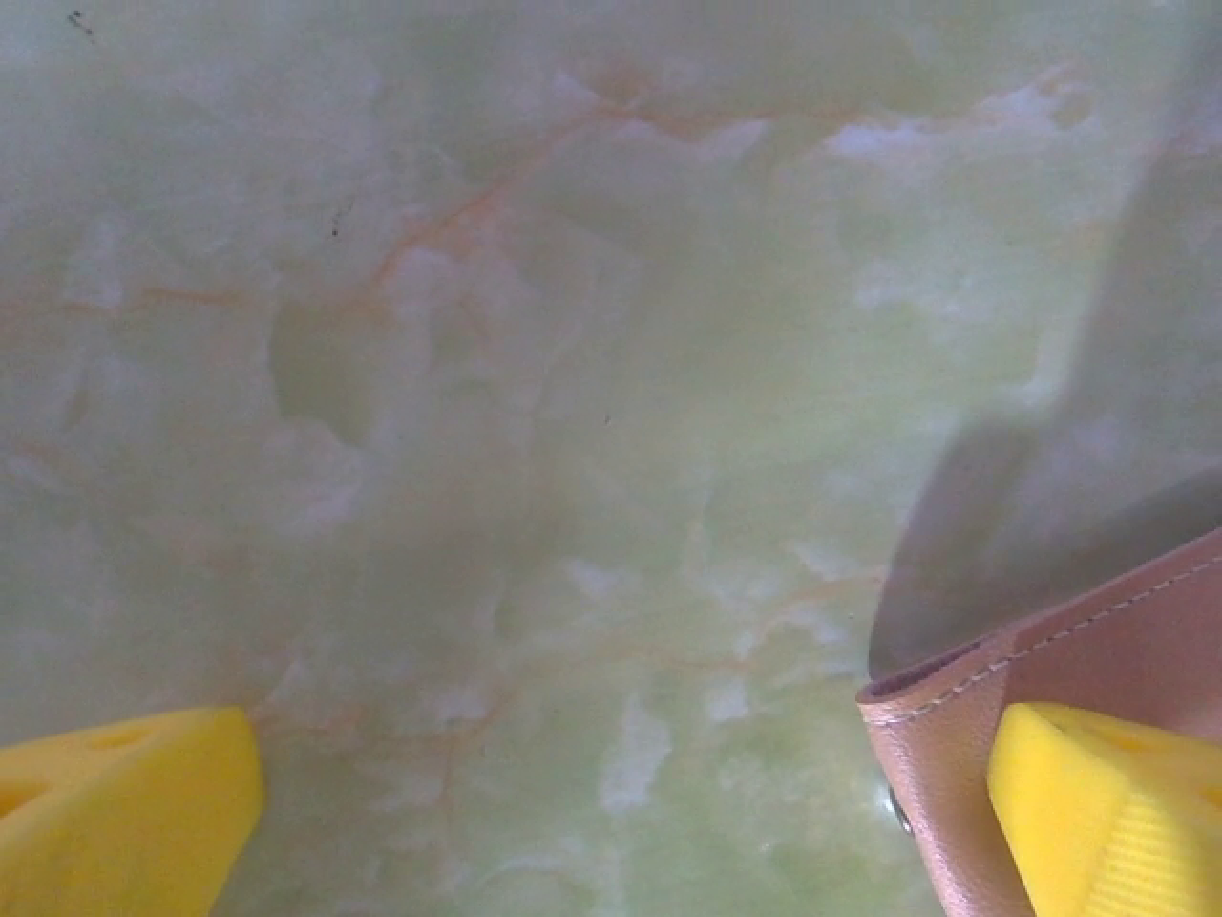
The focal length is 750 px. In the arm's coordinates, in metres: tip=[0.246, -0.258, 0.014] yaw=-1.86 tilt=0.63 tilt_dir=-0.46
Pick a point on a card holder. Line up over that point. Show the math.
Card holder: pixel (1070, 660)
Where the gripper would land: (616, 687)
Error right in the picture ~ 0.056 m
Error up in the picture ~ 0.004 m
Picture right, in the arm's axes = (cos(yaw), sin(yaw)) = (cos(-1.86), sin(-1.86)) = (-0.285, -0.958)
Picture up, in the arm's axes = (-sin(yaw), cos(yaw)) = (0.958, -0.285)
Move = error right * picture right + error up * picture up = 0.056 * (-0.285, -0.958) + 0.004 * (0.958, -0.285) = (-0.012, -0.055) m
New position = tip + move = (0.246, -0.258) + (-0.012, -0.055) = (0.234, -0.313) m
Distance to move = sqrt((-0.012)**2 + (-0.055)**2) = 0.056 m
Lined up before the move (within 0.02 m)? 0.056 >= 0.02, so no
